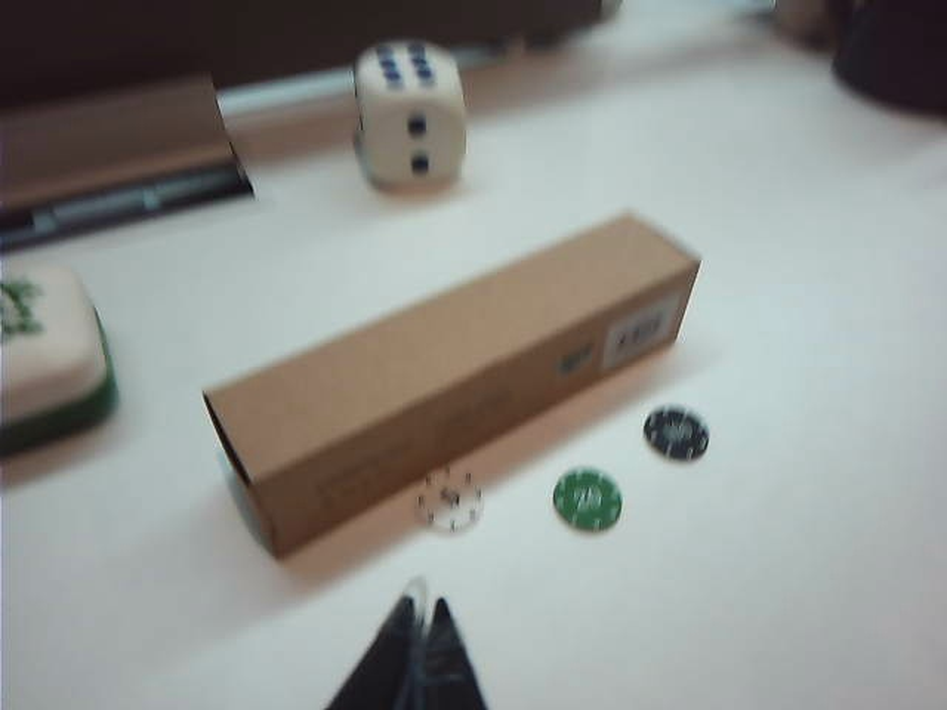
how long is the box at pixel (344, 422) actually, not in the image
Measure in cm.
My estimate is 28.8 cm.
